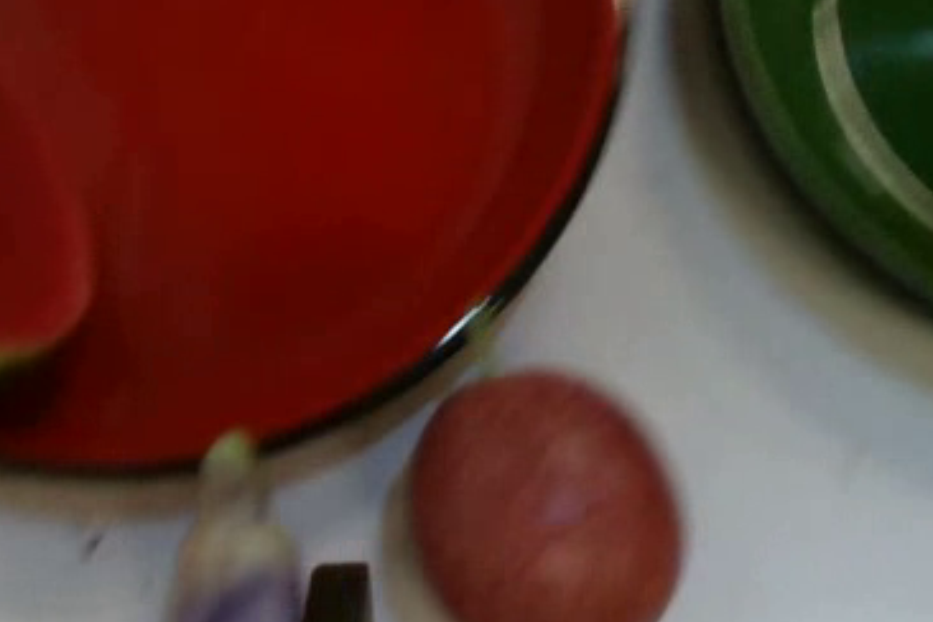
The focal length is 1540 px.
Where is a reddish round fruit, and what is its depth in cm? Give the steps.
Location: (544, 508)
Endpoints: (411, 518), (676, 518)
Size in pixels = 676 - 411 = 265 px
Physical size ~ 5.8 cm
Depth = focal length * physical size / size in pixels = 1540 * 5.8 / 265 = 33.7 cm
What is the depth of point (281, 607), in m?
0.34
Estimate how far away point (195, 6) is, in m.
0.43
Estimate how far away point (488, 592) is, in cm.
32.7
